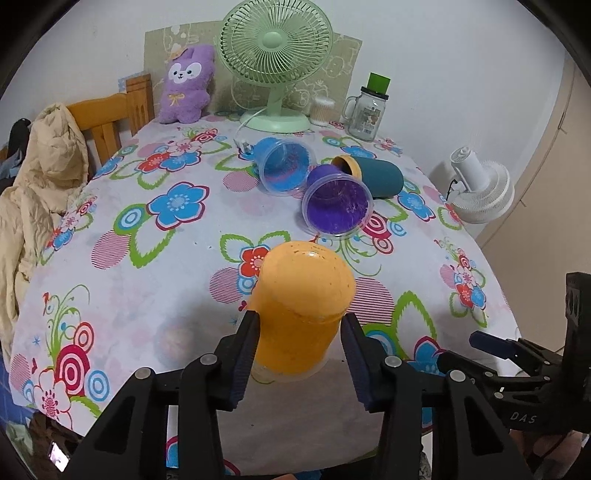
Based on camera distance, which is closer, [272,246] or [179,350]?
[179,350]

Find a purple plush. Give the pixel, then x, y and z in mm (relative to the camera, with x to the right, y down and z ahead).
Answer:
(186, 85), at (-266, -412, 376)

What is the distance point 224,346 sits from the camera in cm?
8.5

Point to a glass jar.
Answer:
(365, 110)

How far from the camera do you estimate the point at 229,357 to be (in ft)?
0.25

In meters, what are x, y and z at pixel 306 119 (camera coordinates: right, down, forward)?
(0.022, -0.353, 0.499)

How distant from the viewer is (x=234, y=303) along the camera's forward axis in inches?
7.56

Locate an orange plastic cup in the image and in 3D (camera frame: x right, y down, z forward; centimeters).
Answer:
(301, 306), at (0.2, 2.4, 10.8)

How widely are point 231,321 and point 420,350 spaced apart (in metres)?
0.18

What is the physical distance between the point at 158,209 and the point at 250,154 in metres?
0.20

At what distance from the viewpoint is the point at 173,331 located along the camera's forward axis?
16.4 centimetres

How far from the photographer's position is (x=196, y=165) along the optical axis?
0.32 meters

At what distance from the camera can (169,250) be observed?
8.43 inches

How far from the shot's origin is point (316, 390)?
0.511ft

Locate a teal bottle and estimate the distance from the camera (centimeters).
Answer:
(376, 175), 29.7 centimeters

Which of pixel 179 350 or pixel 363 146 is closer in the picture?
pixel 179 350

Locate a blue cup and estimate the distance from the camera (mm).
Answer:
[284, 166], 330 mm

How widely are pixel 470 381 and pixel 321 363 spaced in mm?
128

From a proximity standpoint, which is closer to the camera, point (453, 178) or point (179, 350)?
point (179, 350)

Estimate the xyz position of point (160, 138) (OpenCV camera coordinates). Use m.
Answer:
(-0.300, -0.261, 0.379)

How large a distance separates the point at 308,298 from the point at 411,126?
0.79 meters

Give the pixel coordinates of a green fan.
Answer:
(275, 55)

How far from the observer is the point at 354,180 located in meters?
0.21
